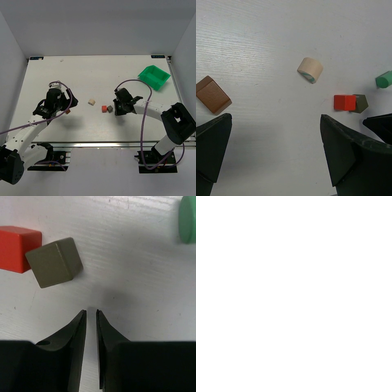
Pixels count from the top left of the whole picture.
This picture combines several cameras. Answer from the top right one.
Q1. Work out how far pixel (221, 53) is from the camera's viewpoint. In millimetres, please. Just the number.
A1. 226

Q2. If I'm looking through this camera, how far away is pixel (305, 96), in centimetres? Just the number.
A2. 30.4

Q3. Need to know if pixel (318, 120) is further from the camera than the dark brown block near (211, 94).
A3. yes

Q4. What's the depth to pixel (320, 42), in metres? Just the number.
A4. 0.313

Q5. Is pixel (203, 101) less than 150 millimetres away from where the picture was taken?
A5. no

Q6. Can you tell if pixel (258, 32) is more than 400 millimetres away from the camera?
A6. no

